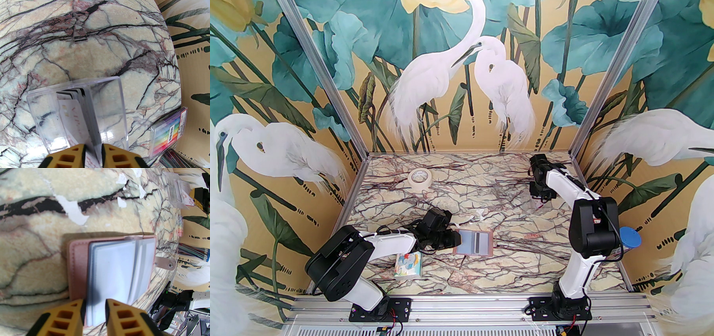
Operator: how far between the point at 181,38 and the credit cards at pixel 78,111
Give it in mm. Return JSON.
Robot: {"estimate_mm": 322}
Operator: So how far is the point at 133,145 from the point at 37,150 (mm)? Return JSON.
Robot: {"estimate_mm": 189}
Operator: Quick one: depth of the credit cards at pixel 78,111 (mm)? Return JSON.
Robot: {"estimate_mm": 85}
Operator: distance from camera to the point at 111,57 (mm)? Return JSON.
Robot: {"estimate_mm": 167}
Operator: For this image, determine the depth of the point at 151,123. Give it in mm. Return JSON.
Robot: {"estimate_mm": 195}
